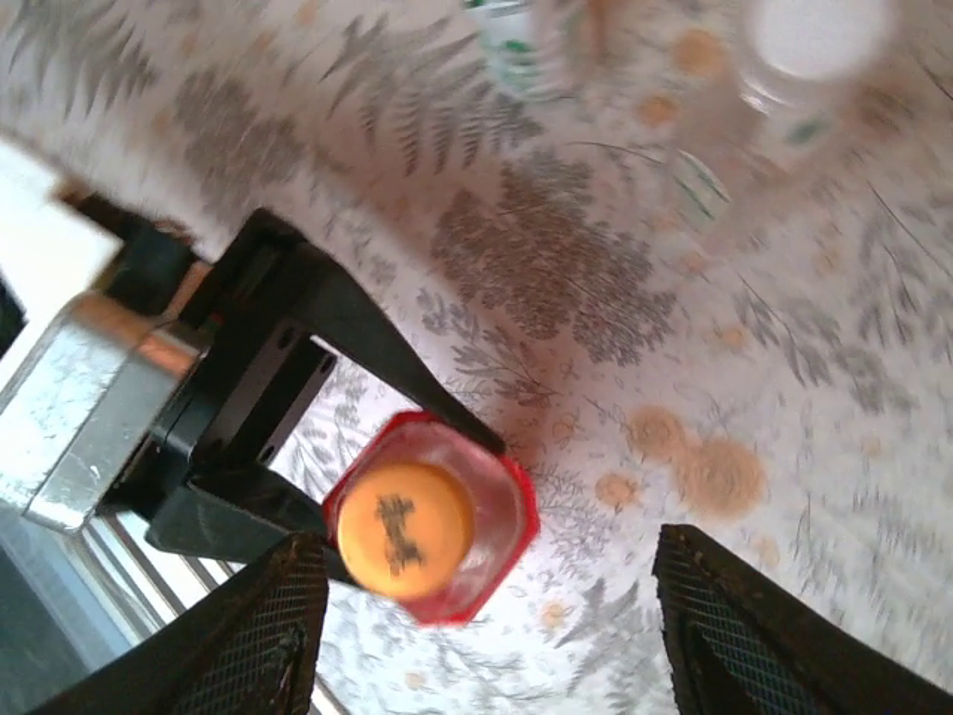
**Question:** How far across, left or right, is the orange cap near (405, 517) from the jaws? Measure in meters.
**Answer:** 0.018 meters left

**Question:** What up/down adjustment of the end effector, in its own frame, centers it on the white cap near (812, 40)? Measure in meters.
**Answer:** 0.080 meters up

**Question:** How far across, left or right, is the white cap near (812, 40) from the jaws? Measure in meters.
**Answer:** 0.095 meters right

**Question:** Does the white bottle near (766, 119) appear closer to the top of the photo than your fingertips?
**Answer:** Yes

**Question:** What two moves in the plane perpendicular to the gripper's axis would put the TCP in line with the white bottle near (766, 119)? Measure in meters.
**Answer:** 0.095 meters right, 0.057 meters up

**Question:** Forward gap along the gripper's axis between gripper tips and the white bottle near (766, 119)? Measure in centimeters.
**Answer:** About 14.2 centimeters

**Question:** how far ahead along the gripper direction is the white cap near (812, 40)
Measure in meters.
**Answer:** About 0.121 meters

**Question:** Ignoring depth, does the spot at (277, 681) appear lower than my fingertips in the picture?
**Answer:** Yes

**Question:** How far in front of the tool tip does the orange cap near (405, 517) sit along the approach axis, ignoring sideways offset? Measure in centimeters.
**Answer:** About 2.5 centimeters

